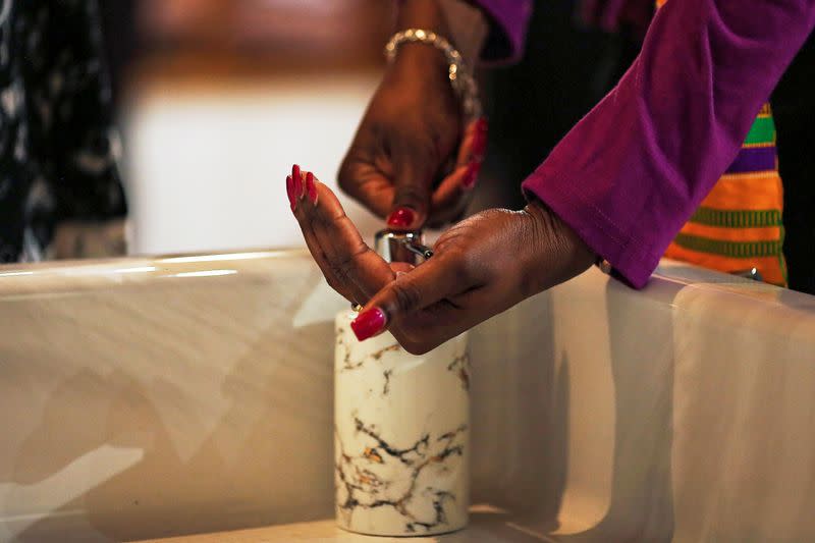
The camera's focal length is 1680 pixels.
Who is nearer to the camera, the marble soap dispenser at 398,426 or the gold bracelet at 453,70? the marble soap dispenser
In person, which is bigger, the gold bracelet at 453,70 or the marble soap dispenser at 398,426? the marble soap dispenser
What would you say the width of the marble soap dispenser at 398,426 is? ~72 millimeters
Work out how far the marble soap dispenser at 398,426 is from the gold bracelet at 453,70. ~274 millimeters
